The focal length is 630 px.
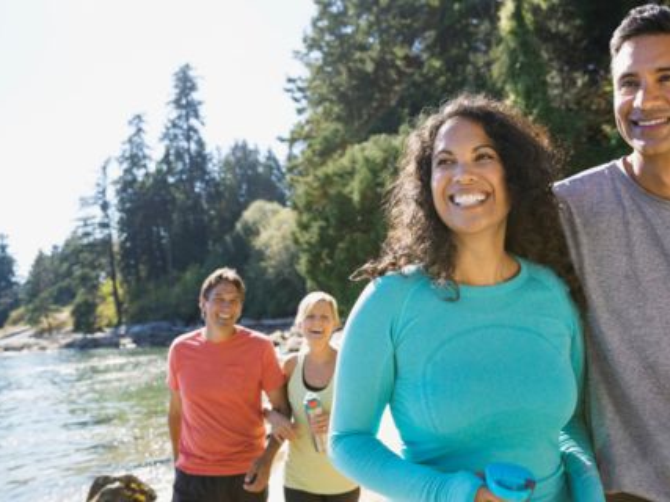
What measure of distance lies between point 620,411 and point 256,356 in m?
2.99

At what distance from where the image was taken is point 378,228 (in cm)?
2040

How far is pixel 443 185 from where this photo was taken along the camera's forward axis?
162cm

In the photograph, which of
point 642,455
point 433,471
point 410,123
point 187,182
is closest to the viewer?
point 433,471

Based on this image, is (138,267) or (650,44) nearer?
(650,44)

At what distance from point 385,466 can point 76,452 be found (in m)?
13.1

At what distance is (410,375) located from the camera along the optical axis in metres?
1.47

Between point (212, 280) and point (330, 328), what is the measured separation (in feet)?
3.28

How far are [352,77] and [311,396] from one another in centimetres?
2919

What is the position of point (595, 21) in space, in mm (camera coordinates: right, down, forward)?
(8680, -7668, 20302)

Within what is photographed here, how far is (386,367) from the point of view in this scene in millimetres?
1475

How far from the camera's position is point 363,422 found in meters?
1.46

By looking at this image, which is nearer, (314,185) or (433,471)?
(433,471)

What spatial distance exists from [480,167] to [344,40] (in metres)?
32.5

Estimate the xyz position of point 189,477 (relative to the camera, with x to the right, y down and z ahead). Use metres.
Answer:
(-0.93, 1.46, 4.11)

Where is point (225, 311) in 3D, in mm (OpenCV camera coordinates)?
(-755, 417, 4394)

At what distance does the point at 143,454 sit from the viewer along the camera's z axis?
11.8 meters

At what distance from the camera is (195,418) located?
13.7 feet

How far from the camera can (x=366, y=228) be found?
2113 cm

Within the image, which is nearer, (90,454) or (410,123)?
(90,454)

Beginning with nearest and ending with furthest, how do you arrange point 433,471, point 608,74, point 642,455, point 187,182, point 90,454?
1. point 433,471
2. point 642,455
3. point 90,454
4. point 608,74
5. point 187,182

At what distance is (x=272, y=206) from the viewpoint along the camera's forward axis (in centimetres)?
5087

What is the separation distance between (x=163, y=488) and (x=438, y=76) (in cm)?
2239
